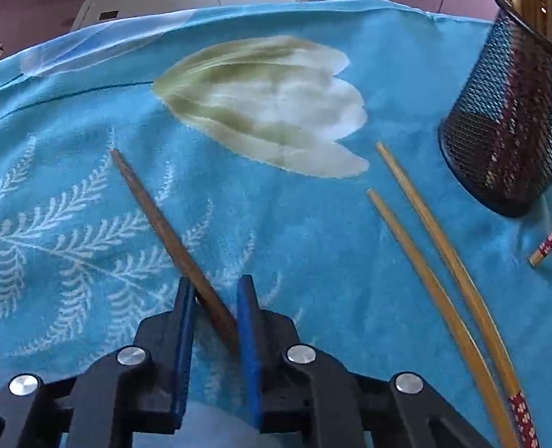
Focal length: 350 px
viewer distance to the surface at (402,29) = 25.8 cm
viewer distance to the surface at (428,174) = 17.9 cm
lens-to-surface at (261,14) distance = 22.3 cm
